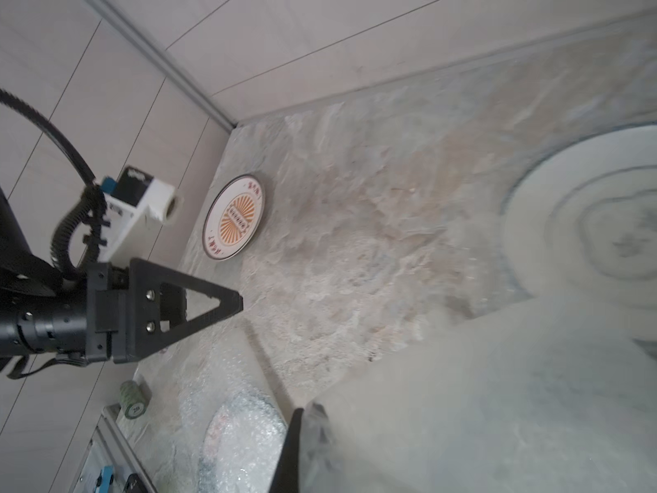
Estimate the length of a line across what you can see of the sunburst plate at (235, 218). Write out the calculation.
Real size ~ 17.8 cm
Edge pixels: (215, 259), (252, 175)
Size in pixels = sqrt((252 - 215)**2 + (259 - 175)**2) = 92 px
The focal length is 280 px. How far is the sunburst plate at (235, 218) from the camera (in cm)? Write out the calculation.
Depth = focal length * real size / size in pixels = 280 * 17.8 / 92 = 54.2 cm
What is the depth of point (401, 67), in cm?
42.8
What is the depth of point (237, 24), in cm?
47.7
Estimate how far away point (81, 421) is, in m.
0.630
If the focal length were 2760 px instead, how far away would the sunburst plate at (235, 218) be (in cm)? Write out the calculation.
Depth = focal length * real size / size in pixels = 2760 * 17.8 / 92 = 534.0 cm
